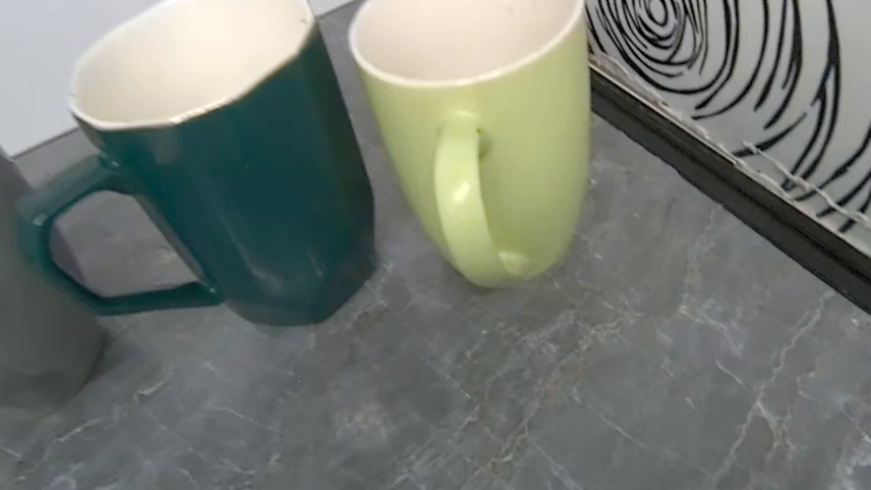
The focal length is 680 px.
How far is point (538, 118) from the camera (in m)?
0.22
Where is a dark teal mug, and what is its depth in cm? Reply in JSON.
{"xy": [209, 111], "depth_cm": 20.1}
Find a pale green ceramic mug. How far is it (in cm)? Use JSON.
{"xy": [467, 39], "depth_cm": 27.5}
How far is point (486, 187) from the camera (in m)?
0.23
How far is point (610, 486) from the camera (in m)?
0.22
